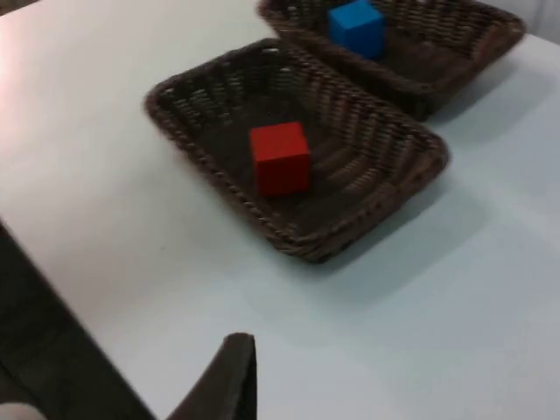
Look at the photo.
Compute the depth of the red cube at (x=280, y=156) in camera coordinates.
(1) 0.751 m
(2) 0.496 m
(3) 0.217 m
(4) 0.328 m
2
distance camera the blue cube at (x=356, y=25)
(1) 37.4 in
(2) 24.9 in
2
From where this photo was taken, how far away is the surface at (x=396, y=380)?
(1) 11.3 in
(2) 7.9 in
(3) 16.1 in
3
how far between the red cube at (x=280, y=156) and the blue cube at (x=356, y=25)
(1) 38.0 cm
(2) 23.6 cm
2
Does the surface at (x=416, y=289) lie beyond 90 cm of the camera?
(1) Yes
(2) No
2
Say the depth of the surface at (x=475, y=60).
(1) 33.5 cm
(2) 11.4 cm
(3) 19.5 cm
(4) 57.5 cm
4
